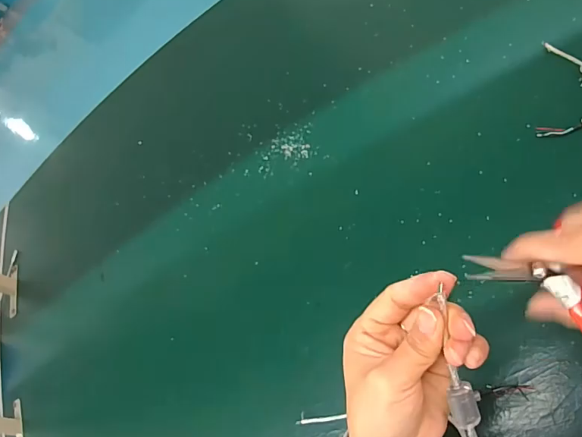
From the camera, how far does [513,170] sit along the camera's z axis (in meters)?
0.435

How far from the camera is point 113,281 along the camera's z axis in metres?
0.720

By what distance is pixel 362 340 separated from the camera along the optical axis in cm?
25.8

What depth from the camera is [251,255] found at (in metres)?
0.578

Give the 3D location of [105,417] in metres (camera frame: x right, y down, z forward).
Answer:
(-0.293, 0.297, 0.628)

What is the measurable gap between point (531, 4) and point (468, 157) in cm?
24.0

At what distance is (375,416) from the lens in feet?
0.750

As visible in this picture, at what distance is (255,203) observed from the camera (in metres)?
0.605

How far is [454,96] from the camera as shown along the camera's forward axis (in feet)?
1.658

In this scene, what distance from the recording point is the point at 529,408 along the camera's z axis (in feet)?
1.130

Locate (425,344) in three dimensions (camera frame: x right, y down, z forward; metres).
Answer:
(0.070, 0.066, 0.231)

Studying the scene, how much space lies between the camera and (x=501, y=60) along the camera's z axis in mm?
487

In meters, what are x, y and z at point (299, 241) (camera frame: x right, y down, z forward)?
(0.009, 0.027, 0.545)
